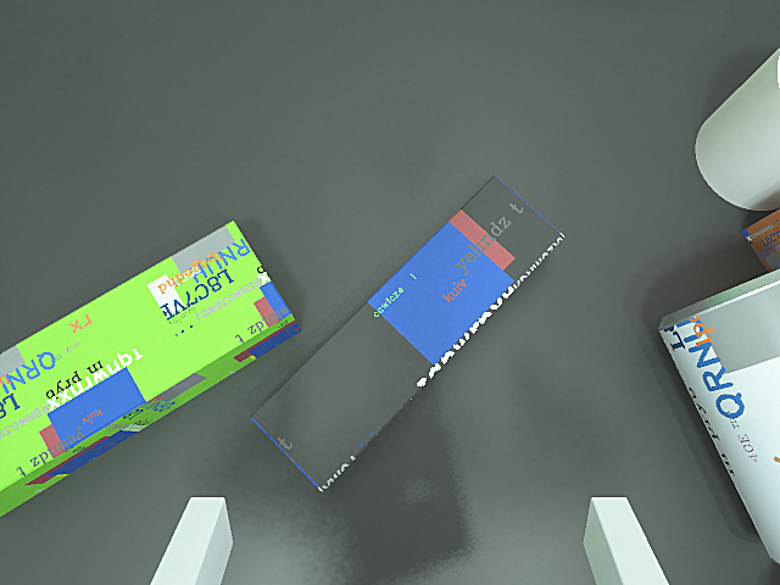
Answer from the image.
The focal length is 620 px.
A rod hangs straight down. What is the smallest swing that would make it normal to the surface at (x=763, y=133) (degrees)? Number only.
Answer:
89
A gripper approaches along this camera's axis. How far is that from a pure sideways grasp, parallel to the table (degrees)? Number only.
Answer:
76
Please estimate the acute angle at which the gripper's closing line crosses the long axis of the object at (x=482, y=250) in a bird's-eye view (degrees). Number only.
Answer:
46
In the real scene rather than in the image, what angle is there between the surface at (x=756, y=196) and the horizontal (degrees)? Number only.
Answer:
90
